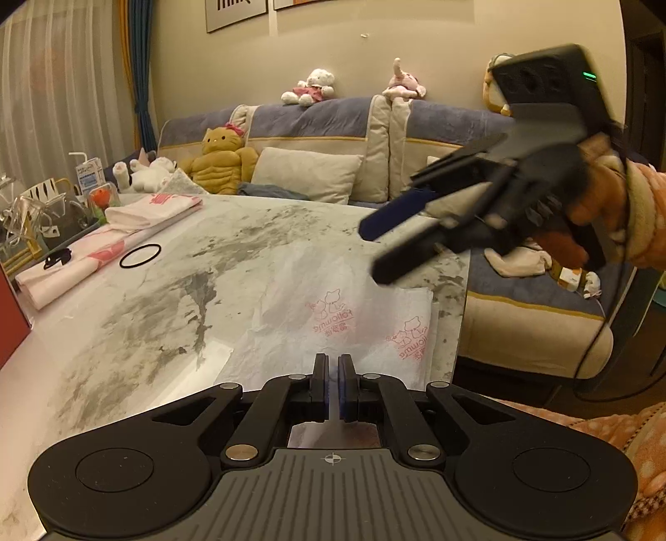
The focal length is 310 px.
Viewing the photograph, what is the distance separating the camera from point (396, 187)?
1315mm

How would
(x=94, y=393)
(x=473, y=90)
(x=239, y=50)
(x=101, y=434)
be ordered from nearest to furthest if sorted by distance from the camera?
(x=101, y=434) < (x=94, y=393) < (x=473, y=90) < (x=239, y=50)

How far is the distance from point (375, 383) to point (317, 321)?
9.1 cm

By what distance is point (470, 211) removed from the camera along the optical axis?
0.140 metres

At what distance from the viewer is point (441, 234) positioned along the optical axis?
5.87 inches

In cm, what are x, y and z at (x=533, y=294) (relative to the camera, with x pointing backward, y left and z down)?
(-74.8, -56.8, 1.6)

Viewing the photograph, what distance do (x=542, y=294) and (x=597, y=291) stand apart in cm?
22.3

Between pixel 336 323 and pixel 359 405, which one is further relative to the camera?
pixel 336 323

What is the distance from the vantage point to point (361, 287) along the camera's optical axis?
0.662 ft

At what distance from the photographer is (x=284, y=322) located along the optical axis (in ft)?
0.617

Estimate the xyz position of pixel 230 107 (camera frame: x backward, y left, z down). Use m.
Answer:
(-1.554, 0.606, -1.079)

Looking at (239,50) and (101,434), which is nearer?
(101,434)

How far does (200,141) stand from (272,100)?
48.7cm

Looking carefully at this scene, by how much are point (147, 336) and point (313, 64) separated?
5.672ft

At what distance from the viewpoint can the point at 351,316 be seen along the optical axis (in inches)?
7.29

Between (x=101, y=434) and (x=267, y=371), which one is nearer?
(x=101, y=434)

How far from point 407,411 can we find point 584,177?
0.142m

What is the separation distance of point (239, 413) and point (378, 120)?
143.3 centimetres

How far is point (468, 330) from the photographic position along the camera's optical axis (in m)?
0.761

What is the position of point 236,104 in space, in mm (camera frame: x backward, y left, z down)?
(-1634, 601, -1156)

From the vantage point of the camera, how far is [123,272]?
287mm

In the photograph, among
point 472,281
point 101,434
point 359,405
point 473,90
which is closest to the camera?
point 101,434

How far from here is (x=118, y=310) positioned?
9.16 inches
